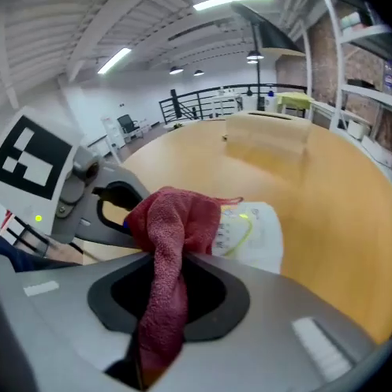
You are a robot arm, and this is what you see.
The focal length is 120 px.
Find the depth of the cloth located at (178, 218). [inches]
about 4.1 inches

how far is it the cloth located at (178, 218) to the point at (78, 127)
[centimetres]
about 433.8 centimetres

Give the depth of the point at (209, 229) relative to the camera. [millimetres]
about 114 millimetres

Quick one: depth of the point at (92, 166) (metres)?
about 0.087 metres

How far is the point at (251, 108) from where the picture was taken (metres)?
about 0.463 metres

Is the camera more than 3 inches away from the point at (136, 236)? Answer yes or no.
yes

